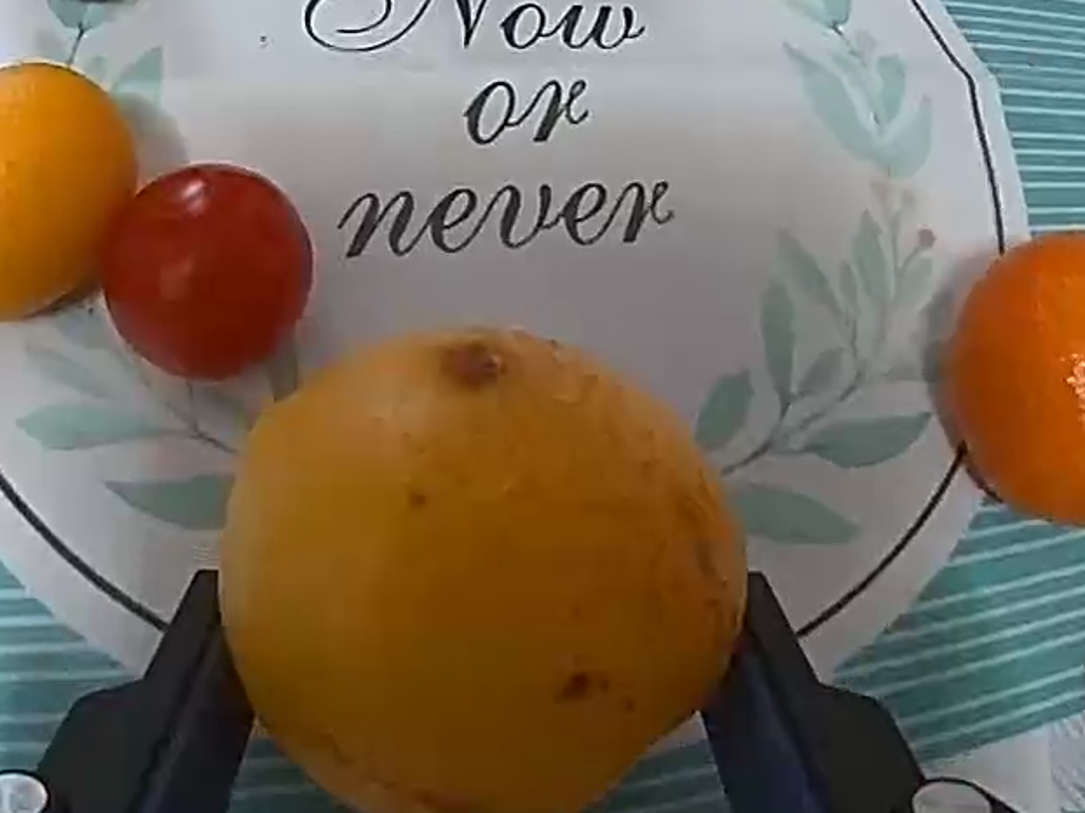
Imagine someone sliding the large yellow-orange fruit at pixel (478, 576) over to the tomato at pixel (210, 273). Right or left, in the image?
Left.
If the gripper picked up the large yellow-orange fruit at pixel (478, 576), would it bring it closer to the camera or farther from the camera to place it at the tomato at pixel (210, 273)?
Farther.
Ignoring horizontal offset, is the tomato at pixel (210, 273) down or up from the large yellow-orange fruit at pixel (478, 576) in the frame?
Up.
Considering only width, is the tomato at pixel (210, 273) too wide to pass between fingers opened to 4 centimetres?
No.
